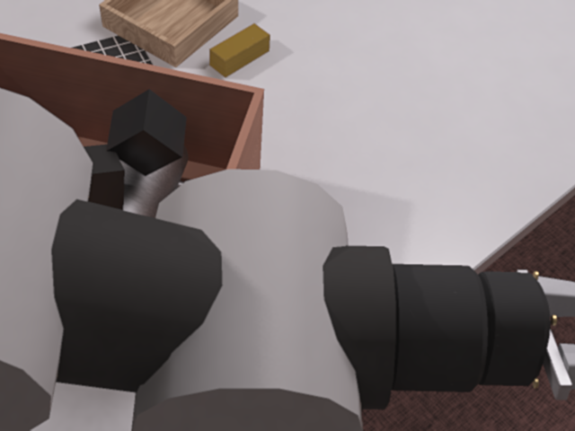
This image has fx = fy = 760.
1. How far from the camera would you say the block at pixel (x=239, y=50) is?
85.3 cm
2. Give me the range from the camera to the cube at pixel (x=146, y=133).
61.7 cm
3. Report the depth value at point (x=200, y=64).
87.5 cm
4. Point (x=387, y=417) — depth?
152.6 cm
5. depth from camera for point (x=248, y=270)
34.8 cm
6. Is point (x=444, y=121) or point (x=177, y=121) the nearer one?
Point (x=177, y=121)
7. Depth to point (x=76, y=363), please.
32.3 cm
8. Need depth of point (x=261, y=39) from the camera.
86.8 cm
